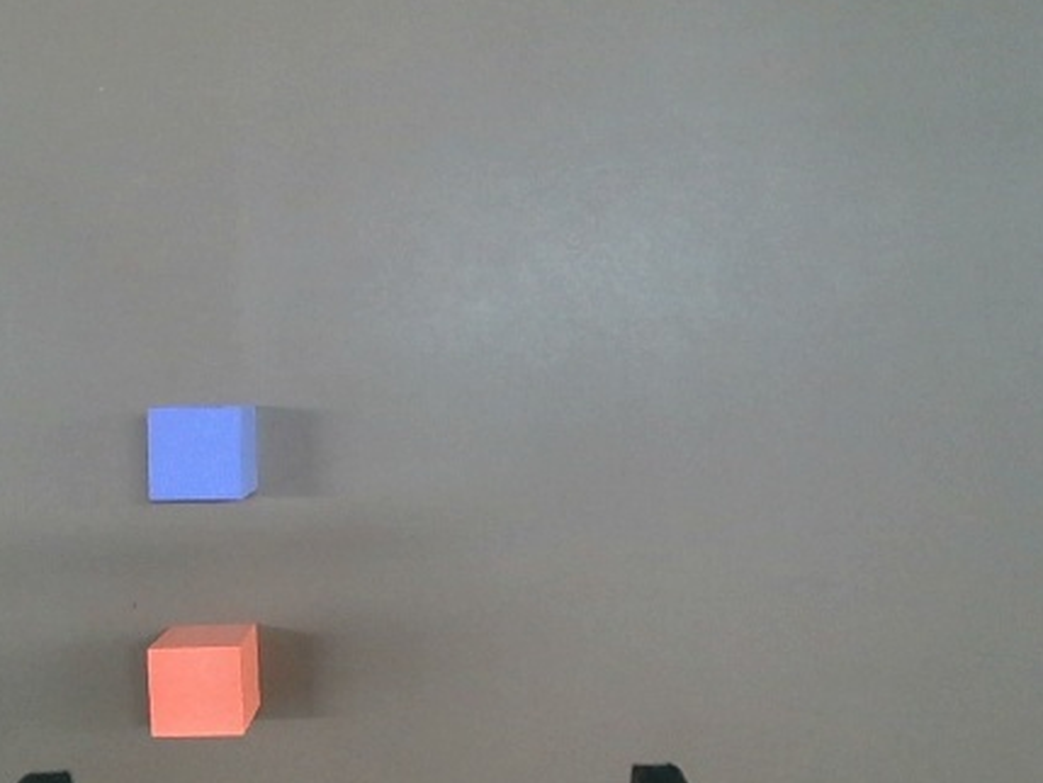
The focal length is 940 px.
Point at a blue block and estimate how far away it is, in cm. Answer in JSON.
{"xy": [203, 460], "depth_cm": 60.4}
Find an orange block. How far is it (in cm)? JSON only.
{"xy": [203, 667], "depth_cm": 61.7}
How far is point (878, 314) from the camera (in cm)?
65.0
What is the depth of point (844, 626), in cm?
66.8
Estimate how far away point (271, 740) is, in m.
0.685
